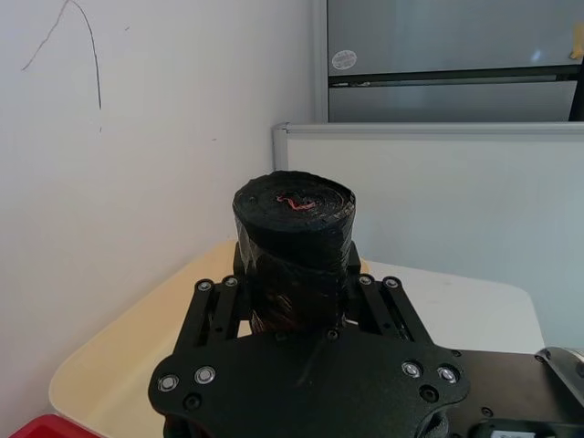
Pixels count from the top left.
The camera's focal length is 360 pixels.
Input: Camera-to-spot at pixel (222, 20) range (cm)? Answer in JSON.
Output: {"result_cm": 61.1}
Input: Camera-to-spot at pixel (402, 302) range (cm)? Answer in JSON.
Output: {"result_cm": 14.6}
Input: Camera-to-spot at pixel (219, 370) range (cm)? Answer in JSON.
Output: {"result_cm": 10.6}
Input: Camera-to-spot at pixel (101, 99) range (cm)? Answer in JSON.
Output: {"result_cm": 41.8}
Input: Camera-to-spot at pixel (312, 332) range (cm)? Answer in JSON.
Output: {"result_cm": 12.1}
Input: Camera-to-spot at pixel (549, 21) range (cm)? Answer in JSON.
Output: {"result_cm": 95.9}
